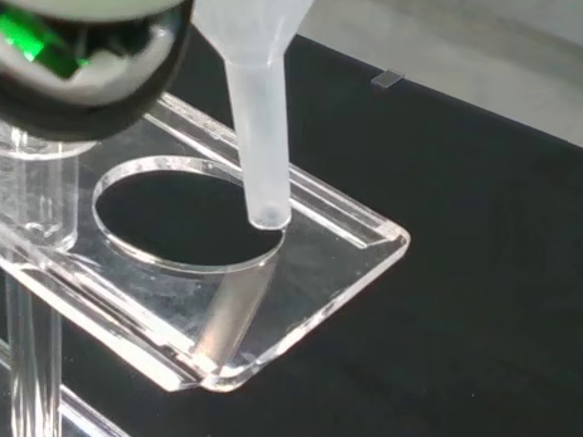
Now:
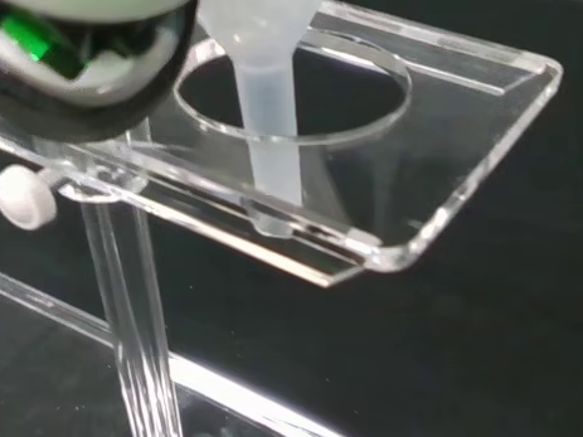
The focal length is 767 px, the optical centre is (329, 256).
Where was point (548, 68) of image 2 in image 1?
[400, 237]
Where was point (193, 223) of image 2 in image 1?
[78, 318]
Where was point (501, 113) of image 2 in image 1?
[348, 271]
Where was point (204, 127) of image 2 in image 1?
[108, 242]
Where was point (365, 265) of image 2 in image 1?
[201, 383]
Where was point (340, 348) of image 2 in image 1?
[229, 412]
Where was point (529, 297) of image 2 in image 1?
[410, 395]
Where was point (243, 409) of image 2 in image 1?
out of view
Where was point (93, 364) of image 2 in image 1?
out of view
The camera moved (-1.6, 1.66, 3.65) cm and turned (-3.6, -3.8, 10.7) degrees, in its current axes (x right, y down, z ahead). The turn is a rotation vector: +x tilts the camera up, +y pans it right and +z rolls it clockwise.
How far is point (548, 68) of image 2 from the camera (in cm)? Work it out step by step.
Same point in image 1: (400, 237)
Lens distortion: small
Without the rotation = (400, 237) rotated by (3.6, 3.8, -10.7) degrees = (442, 171)
Shift in x = 442 − 548 = -106 px
Pixels from centre = 442 − 329 = 113 px
Depth = (focal length × move right − pixels from centre × move ahead) ÷ shift = (767 × (-1.6) − 113 × 3.65) ÷ (-106) = (-1227.2 − 412.45) ÷ (-106) = -1639.65 ÷ (-106) = 15.5 cm
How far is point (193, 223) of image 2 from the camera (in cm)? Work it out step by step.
Same point in image 1: (78, 318)
Lens distortion: small
Without the rotation = (78, 318) rotated by (3.6, 3.8, -10.7) degrees = (145, 309)
Shift in y = 309 − 223 = 86 px
Pixels from centre = 309 − 256 = 53 px
Depth = (focal length × move down − pixels from centre × move ahead) ÷ shift = (767 × 1.66 − 53 × 3.65) ÷ 86 = (1273.22 − 193.45) ÷ 86 = 1079.77 ÷ 86 = 12.6 cm
